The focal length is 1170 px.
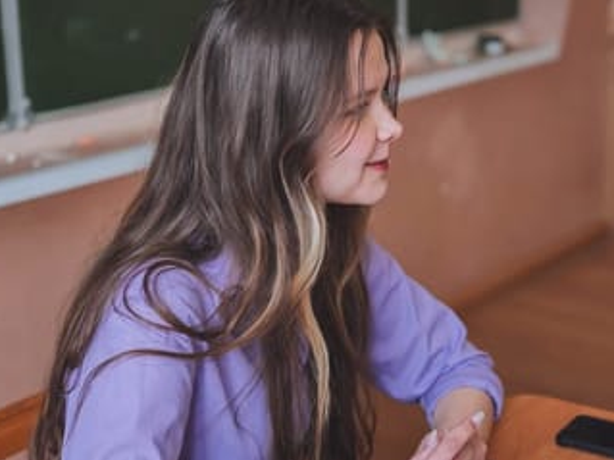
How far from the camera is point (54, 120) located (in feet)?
8.13

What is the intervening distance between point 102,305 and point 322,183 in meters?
0.27

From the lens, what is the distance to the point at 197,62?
124 centimetres

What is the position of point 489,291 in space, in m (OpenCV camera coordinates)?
(0.65, 0.22, 4.17)

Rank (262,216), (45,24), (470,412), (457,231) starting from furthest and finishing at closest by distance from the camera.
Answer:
(457,231), (45,24), (470,412), (262,216)

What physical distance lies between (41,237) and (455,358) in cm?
116

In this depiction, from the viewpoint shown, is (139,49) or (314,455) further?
(139,49)

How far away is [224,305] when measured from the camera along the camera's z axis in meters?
1.24

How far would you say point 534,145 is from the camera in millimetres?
4294

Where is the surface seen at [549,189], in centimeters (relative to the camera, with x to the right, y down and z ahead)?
(92, -15, 446)

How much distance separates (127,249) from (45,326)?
4.27ft

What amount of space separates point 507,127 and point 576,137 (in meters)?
0.58

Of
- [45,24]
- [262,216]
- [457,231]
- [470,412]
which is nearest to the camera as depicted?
[262,216]

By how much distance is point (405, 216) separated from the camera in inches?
143

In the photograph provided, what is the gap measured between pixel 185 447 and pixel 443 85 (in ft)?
7.73

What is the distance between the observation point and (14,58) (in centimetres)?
235

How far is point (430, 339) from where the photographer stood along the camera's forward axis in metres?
1.58

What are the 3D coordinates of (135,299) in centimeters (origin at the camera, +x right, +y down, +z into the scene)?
(-17, 7, 120)

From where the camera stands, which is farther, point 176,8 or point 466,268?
point 466,268

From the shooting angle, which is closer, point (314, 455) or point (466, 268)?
point (314, 455)

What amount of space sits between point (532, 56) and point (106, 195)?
1.90m

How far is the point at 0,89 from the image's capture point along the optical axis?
7.69ft

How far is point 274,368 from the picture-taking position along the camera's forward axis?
4.28 ft
